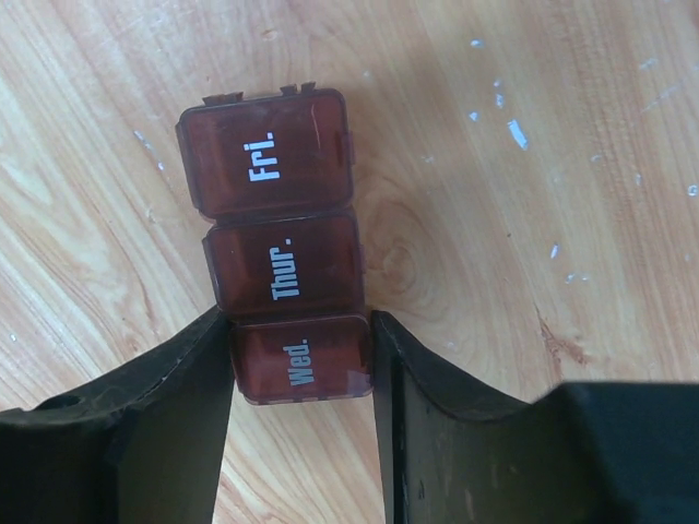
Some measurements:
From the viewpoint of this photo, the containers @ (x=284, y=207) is 0.112 m away.
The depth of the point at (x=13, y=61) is 0.118 m.
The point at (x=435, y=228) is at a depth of 0.141 m.
